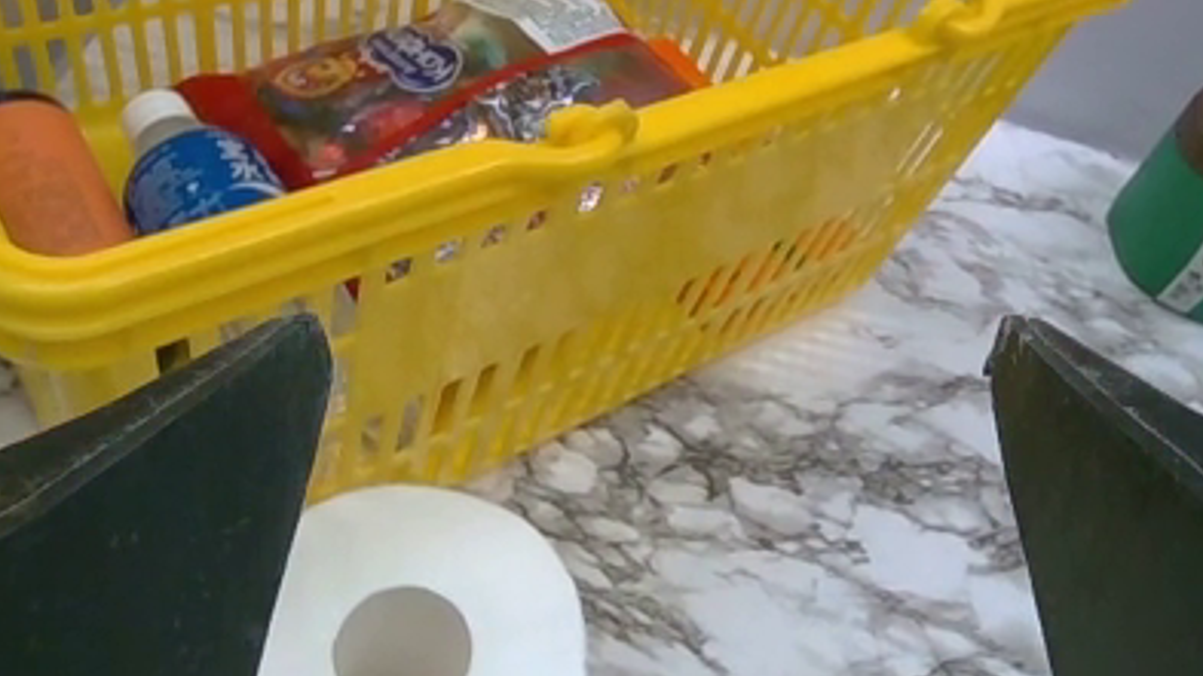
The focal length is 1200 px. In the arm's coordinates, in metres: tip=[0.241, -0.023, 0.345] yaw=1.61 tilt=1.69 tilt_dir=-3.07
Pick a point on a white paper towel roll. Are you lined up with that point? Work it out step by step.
White paper towel roll: pixel (402, 576)
Where the gripper would land if lowered vertically: below the image
Error right in the image ≈ -0.023 m
Error up in the image ≈ 0.084 m
Image right, in the arm's axes = (cos(yaw), sin(yaw)) = (cos(1.61), sin(1.61)) = (-0.039, 0.999)
Image up, in the arm's axes = (-sin(yaw), cos(yaw)) = (-0.999, -0.039)
Move = error right * image right + error up * image up = -0.023 * (-0.039, 0.999) + 0.084 * (-0.999, -0.039) = (-0.083, -0.026) m
New position = tip + move = (0.241, -0.023) + (-0.083, -0.026) = (0.158, -0.049) m
Length of the move = sqrt((-0.083)^2 + (-0.026)^2) = 0.087 m
Lined up (within 0.02 m)? 0.087 >= 0.02, so no
